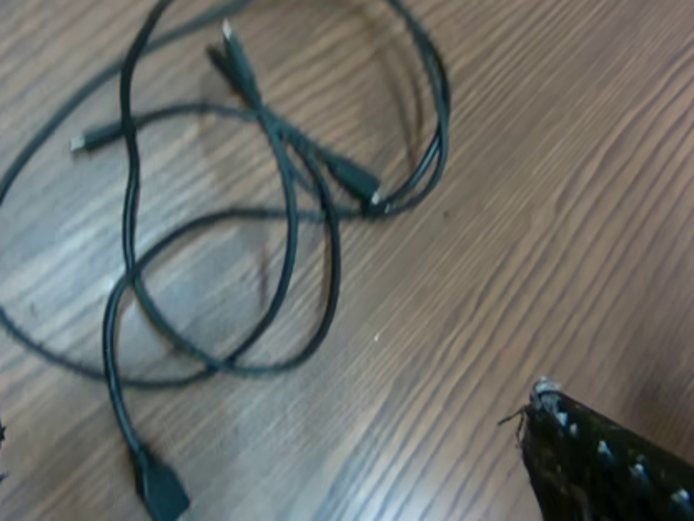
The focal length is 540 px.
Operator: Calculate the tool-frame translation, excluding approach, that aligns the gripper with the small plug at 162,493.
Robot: left: 4.4 centimetres, then down: 12.8 centimetres
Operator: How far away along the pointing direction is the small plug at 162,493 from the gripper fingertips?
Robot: about 8.0 centimetres
